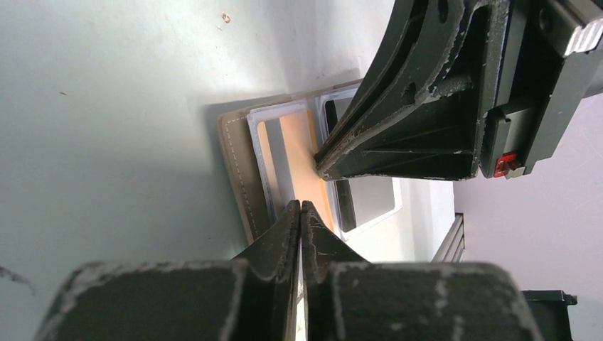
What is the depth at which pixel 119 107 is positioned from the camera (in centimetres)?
9.6

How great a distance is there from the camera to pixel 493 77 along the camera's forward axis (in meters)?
0.098

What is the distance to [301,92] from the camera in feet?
0.584

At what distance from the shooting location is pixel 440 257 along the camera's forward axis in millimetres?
454

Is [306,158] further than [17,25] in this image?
Yes

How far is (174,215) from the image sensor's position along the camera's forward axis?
0.110 m

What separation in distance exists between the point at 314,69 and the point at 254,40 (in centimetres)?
5.3

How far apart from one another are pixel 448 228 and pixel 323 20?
1.478ft

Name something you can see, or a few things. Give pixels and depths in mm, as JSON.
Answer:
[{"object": "grey wallet", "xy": [233, 163], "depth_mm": 130}]

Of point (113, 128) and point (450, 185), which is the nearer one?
point (113, 128)

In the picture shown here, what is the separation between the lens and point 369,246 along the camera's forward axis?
0.250m

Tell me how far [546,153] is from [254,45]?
0.444 feet

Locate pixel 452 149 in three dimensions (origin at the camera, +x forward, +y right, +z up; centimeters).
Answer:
(13.7, 6.7, 1.0)

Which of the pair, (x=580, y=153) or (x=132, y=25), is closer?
(x=132, y=25)

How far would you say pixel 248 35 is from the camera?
0.144 metres

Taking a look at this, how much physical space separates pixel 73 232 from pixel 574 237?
28.50 inches

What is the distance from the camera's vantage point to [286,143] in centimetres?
15.6

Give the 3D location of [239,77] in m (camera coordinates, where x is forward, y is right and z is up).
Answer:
(0.139, -0.029, 0.043)
